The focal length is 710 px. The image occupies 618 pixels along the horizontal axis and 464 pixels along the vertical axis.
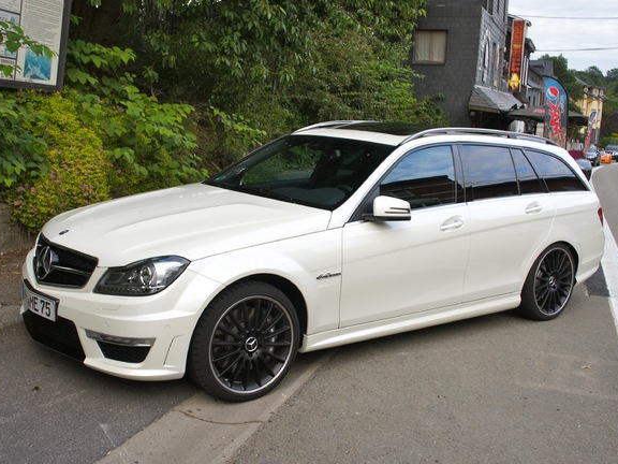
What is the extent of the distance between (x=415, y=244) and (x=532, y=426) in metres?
1.46

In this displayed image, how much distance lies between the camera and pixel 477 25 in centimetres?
2758

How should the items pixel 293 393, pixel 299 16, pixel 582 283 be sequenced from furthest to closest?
1. pixel 299 16
2. pixel 582 283
3. pixel 293 393

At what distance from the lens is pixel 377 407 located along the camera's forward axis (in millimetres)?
4216

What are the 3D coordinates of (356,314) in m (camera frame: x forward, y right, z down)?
(4.68, 0.32, 0.54)

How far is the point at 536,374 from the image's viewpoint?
4914 millimetres

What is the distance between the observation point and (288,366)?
438cm

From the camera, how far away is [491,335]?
576cm

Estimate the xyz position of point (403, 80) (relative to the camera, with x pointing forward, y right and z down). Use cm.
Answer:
(2170, 291, -465)

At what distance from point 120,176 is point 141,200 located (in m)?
2.76

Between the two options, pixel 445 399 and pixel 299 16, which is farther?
pixel 299 16

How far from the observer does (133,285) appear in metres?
3.88

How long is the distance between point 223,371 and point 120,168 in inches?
168

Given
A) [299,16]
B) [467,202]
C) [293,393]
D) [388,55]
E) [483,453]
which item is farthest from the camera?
[388,55]

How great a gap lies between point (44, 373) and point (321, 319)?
176cm

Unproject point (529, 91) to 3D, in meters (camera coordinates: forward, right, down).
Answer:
(55.50, 17.29, -10.98)

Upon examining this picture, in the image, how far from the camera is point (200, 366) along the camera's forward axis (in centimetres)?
399

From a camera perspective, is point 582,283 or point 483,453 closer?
point 483,453

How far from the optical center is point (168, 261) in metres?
3.91

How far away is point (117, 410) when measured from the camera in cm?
398

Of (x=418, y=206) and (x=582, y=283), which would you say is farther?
(x=582, y=283)

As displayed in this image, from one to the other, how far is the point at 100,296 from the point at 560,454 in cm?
262

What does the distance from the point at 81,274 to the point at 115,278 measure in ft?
0.92
